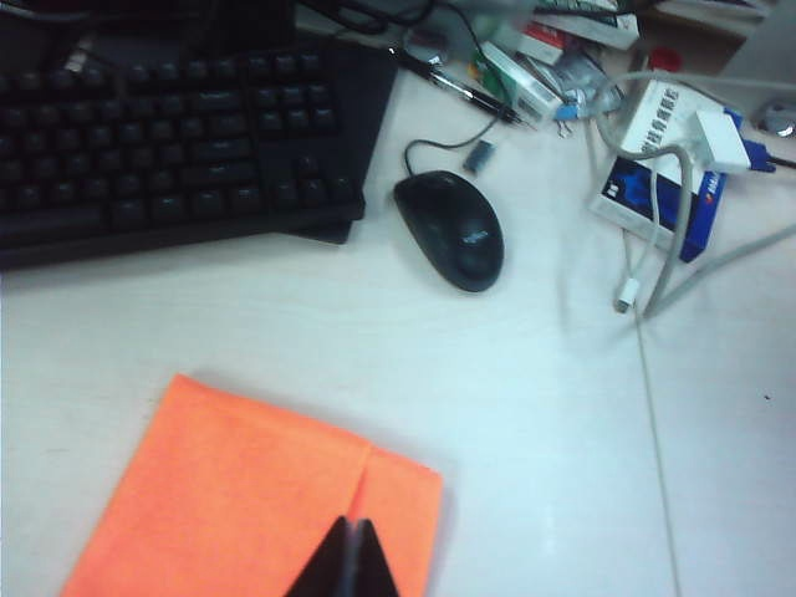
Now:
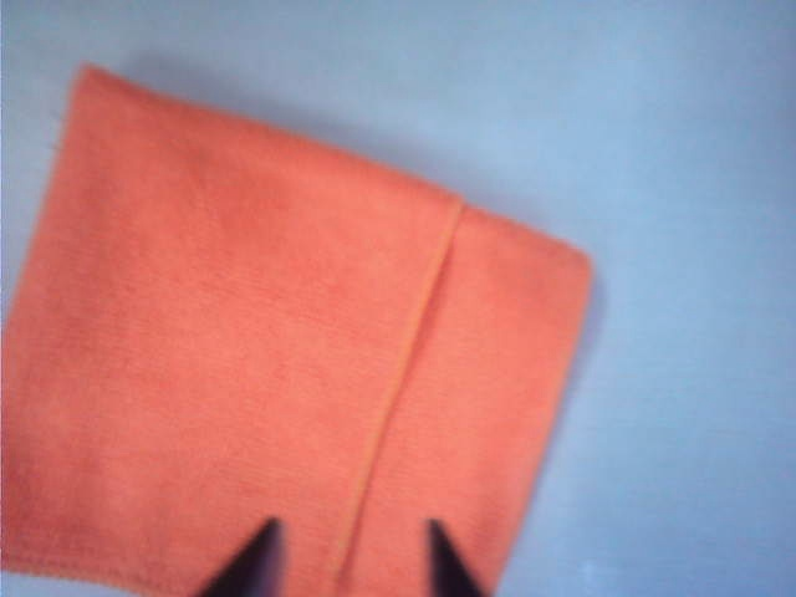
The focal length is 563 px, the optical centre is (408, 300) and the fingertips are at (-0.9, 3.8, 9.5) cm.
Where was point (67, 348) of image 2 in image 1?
[140, 530]
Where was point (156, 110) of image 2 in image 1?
[212, 396]
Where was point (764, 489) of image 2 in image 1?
out of view
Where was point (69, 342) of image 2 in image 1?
[141, 526]
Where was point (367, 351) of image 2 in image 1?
[314, 534]
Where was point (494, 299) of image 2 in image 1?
[390, 501]
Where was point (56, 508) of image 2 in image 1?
out of view
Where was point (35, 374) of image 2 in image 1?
[117, 546]
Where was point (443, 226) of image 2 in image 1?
[360, 458]
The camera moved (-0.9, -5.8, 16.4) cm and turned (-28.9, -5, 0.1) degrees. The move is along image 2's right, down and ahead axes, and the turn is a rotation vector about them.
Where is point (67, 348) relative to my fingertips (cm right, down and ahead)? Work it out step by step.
Match in image 1: (140, 530)
Lens distortion: small
Corrected for the turn = (140, 530) rotated by (28.9, 5, -0.1) degrees = (214, 232)
Shift in x = 214 - 67 = 147 px
Pixels from centre = 214 - 408 = -194 px
Depth = (focal length * move right - pixels from centre * move ahead) / shift = (563 * (-0.9) - (-194) * 16.4) / 147 = (-506.7 - (-3181.6)) / 147 = 2674.9 / 147 = 18.2 cm
Right of the camera = (x - centre x) * depth / focal length = (67 - 408) * 18.2 / 563 = -11.0 cm
Down from the camera = (y - centre y) * depth / focal length = (348 - 300) * 18.2 / 563 = 1.6 cm
From the fingertips = (right, down, depth) - fingertips = (-11.0, 1.6, 18.2) - (-0.9, 3.8, 9.5) = (-10.1, -2.2, 8.7) cm
Between the fingers? no
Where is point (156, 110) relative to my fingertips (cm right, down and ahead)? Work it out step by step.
Match in image 1: (212, 396)
Lens distortion: small
Corrected for the turn = (212, 396) rotated by (28.9, 5, -0.1) degrees = (259, 105)
Shift in x = 259 - 156 = 103 px
Pixels from centre = 259 - 408 = -149 px
Depth = (focal length * move right - pixels from centre * move ahead) / shift = (563 * (-0.9) - (-149) * 16.4) / 103 = (-506.7 - (-2443.6)) / 103 = 1936.9 / 103 = 18.8 cm
Right of the camera = (x - centre x) * depth / focal length = (156 - 408) * 18.8 / 563 = -8.4 cm
Down from the camera = (y - centre y) * depth / focal length = (110 - 300) * 18.8 / 563 = -6.3 cm
From the fingertips = (right, down, depth) - fingertips = (-8.4, -6.3, 18.8) - (-0.9, 3.8, 9.5) = (-7.5, -10.1, 9.3) cm
Between the fingers? no
